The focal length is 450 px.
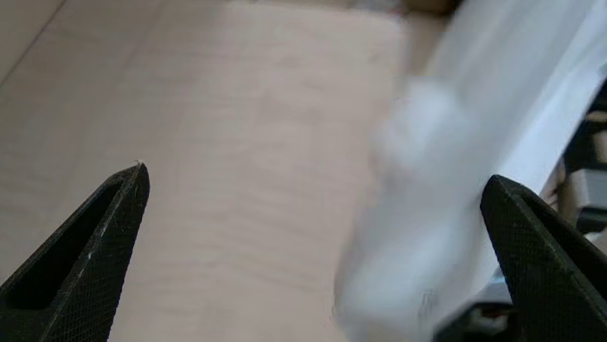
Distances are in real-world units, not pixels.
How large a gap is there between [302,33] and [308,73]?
0.06 metres

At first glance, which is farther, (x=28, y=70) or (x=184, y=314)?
(x=28, y=70)

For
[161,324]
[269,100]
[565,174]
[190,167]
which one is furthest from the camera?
[565,174]

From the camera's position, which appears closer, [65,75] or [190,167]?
[190,167]

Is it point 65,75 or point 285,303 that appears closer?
point 285,303

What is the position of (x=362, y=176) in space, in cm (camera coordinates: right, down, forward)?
(4.3, 0.4, 33.5)

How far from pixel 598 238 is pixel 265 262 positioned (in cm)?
36.9

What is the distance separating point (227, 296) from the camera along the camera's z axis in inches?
10.72

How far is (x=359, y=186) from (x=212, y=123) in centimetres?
12.9

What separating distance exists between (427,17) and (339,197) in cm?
157.8

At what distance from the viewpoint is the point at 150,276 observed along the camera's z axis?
0.910 feet

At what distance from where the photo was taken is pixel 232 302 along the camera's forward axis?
0.27m

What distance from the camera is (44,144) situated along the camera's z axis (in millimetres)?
337

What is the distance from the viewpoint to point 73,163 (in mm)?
329

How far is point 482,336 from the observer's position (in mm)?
870

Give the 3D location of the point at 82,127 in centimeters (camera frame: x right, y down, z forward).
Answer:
(-17.8, -3.5, 35.0)

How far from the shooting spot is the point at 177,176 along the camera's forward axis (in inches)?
12.83

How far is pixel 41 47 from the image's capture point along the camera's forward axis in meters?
0.41

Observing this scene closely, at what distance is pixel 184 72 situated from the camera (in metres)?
0.39

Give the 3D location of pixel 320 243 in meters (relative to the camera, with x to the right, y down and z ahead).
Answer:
(0.011, 0.049, 0.299)

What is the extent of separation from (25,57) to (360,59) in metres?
0.31

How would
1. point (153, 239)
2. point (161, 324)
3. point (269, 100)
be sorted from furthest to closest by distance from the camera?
point (269, 100)
point (153, 239)
point (161, 324)

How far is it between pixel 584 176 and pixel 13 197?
58.4cm
